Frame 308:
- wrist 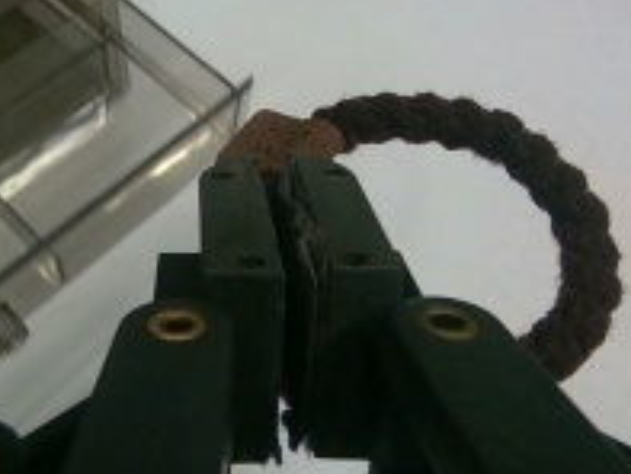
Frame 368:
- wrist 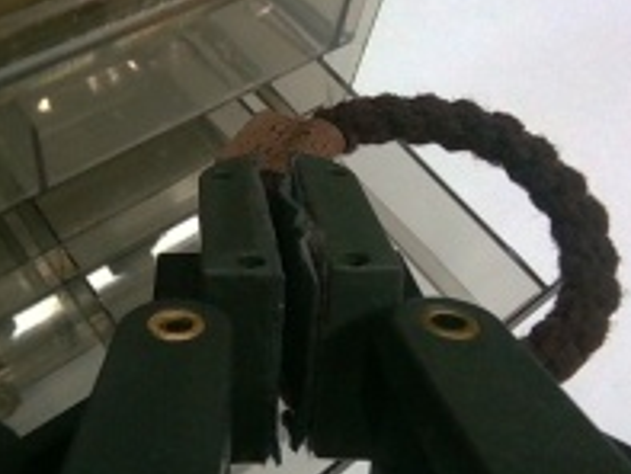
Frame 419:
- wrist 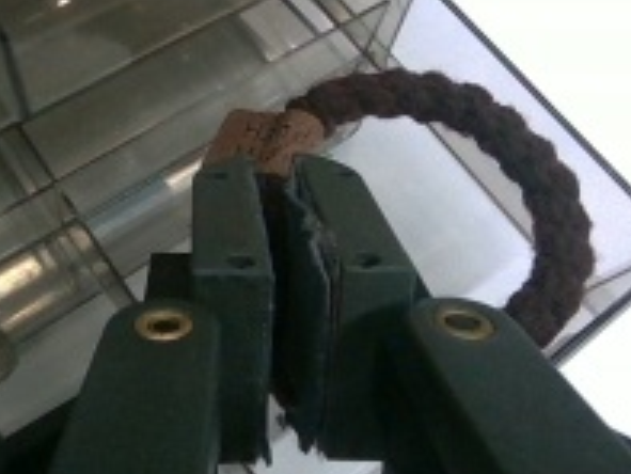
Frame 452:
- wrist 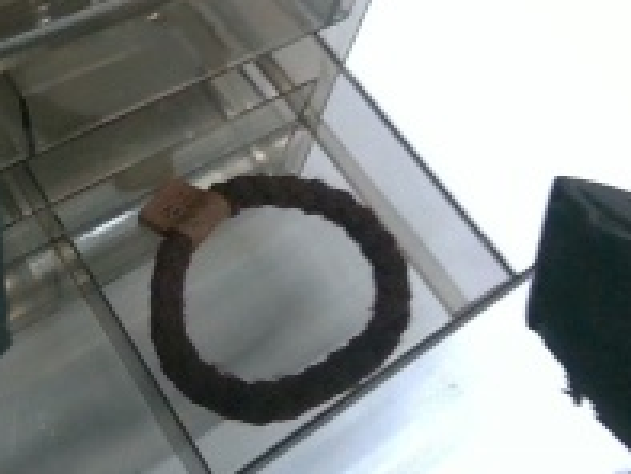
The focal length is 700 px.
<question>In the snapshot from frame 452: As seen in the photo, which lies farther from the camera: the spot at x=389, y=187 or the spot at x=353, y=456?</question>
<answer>The spot at x=353, y=456.</answer>
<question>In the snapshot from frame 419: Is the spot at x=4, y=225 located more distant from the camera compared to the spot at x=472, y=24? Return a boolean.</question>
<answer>False</answer>
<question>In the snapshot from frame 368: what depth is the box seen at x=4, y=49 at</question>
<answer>3.7 inches.</answer>
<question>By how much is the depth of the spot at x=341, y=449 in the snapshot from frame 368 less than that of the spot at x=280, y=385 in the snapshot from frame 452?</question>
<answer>2.6 inches.</answer>
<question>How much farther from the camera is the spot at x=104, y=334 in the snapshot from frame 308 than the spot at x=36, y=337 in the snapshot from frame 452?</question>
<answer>2.0 inches.</answer>
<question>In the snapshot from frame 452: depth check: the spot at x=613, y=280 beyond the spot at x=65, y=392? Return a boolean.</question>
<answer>False</answer>
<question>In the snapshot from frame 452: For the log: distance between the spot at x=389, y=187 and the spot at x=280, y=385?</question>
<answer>2.0 inches.</answer>
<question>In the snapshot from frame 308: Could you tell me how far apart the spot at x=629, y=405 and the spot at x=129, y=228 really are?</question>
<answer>6.9 inches.</answer>
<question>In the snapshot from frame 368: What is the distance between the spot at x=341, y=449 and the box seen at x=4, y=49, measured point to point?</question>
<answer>2.8 inches.</answer>
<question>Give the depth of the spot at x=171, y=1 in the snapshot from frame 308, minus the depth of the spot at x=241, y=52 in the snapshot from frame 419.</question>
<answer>4.7 inches.</answer>
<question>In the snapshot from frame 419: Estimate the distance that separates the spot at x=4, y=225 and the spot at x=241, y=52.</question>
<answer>3.1 inches.</answer>
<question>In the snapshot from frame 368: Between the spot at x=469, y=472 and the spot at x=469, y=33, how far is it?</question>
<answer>9.9 inches.</answer>
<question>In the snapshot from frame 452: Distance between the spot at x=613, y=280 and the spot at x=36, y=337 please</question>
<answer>5.7 inches.</answer>
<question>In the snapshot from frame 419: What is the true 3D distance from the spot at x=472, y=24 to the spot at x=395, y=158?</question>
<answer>2.2 inches.</answer>
